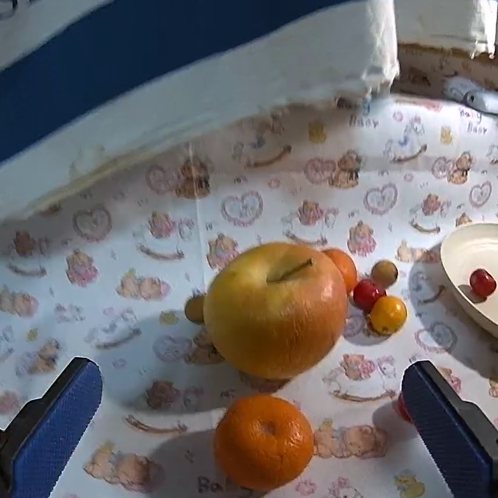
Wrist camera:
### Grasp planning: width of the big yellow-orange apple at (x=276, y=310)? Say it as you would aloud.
Eight centimetres

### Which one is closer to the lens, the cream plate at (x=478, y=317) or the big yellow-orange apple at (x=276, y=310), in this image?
The big yellow-orange apple

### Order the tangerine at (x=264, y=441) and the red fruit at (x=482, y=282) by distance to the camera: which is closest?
The tangerine

